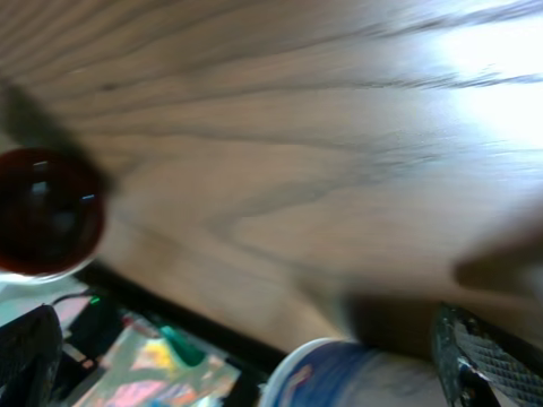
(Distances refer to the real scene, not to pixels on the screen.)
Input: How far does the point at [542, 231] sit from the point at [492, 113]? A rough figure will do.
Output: About 29 millimetres.
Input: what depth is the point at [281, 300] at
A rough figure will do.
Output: About 186 millimetres.
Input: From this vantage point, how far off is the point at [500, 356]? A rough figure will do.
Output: About 74 millimetres.
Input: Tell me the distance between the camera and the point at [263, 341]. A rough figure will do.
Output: About 290 millimetres.
